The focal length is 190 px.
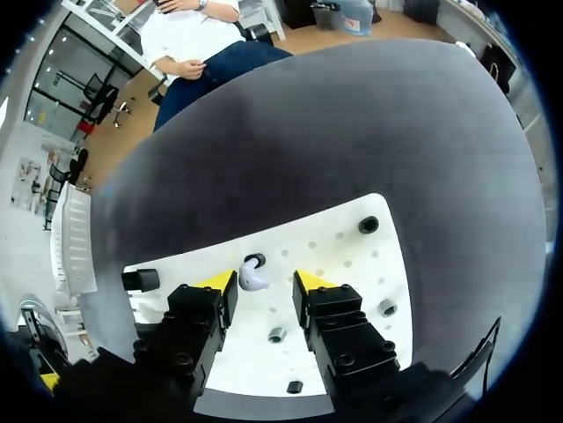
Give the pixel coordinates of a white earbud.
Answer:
[254, 278]

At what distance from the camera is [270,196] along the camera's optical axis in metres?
0.144

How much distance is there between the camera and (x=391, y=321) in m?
0.094

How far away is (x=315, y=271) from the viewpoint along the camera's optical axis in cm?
11.9

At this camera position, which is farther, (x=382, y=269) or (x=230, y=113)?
(x=230, y=113)

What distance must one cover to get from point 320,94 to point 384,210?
0.117m

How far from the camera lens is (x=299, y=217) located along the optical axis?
13.5 centimetres

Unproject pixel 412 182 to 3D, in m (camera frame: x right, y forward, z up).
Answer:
(0.108, 0.112, 0.017)

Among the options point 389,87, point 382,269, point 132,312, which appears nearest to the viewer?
point 382,269

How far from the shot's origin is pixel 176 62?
0.569 metres

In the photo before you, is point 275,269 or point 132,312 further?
point 132,312

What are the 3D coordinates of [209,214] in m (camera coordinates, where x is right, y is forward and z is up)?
(-0.054, 0.159, -0.008)

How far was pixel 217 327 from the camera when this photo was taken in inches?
2.71

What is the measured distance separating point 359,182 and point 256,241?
0.088 m

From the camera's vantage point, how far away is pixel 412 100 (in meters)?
0.119

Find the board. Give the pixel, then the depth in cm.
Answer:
(352, 263), 11.3 cm

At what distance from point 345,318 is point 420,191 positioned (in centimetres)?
11.0

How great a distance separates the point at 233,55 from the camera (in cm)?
51.8

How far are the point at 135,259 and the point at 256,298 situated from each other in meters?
0.175
